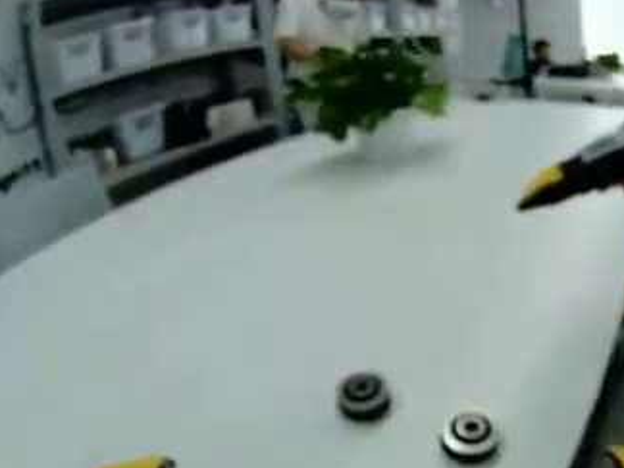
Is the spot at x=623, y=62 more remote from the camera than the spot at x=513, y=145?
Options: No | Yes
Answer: Yes
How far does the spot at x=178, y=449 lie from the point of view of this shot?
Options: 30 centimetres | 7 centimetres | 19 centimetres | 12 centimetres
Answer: 30 centimetres
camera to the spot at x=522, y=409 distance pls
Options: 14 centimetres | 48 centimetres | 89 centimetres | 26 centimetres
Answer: 26 centimetres
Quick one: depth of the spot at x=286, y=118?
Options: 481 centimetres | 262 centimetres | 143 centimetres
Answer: 262 centimetres
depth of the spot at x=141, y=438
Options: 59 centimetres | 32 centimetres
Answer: 32 centimetres
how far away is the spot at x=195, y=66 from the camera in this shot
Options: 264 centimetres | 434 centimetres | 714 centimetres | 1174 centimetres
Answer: 264 centimetres
